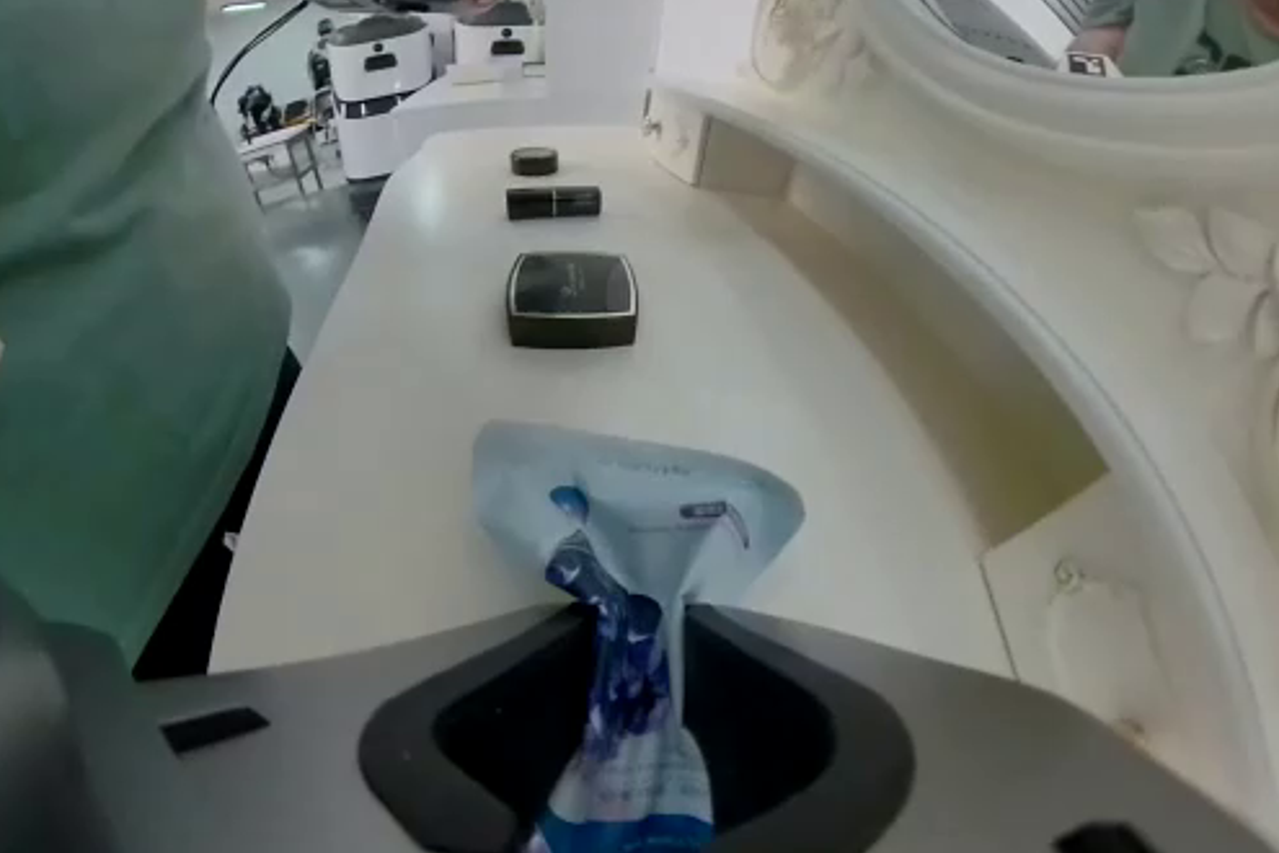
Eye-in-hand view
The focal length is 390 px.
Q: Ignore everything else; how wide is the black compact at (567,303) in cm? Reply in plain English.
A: To grasp the black compact at (567,303), the gripper must open about 6.4 centimetres.
